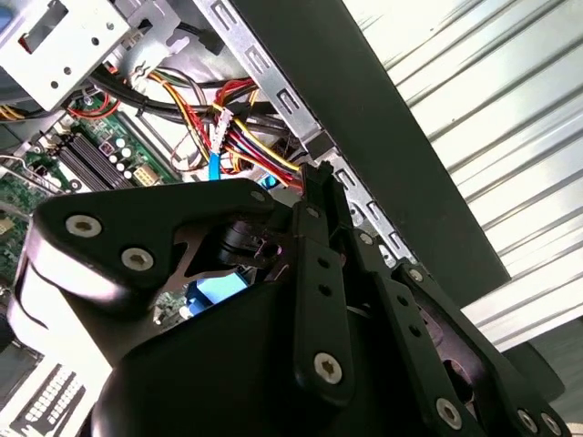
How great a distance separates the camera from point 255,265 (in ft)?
0.371

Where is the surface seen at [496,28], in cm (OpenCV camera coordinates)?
(17.2, -15.7, 29.8)

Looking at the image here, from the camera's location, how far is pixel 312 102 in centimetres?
15.9

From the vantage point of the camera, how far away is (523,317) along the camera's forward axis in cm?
42.4

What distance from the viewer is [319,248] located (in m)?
0.099

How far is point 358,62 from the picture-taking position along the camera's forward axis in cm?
15.1

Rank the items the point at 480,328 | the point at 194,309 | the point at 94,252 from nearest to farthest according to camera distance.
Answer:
the point at 94,252
the point at 194,309
the point at 480,328

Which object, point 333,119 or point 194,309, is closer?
point 333,119

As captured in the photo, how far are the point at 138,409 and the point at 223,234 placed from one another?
2.43 inches

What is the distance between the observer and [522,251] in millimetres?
390

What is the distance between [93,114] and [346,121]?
235 mm

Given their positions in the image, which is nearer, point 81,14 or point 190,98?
point 81,14

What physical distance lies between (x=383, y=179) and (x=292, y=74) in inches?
2.54

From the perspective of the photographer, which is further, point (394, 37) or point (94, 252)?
point (394, 37)

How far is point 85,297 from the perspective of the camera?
0.222 feet

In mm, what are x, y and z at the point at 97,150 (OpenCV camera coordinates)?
(-175, -60, 326)

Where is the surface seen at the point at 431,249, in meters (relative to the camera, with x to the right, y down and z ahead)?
(0.074, 0.017, 0.190)

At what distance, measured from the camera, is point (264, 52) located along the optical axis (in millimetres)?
155

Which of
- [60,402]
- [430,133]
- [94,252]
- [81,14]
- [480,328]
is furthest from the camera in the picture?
[480,328]

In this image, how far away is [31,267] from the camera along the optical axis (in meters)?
0.069

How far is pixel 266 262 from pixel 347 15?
0.341 ft

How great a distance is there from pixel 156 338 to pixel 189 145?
11.51 inches

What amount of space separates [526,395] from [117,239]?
0.335ft
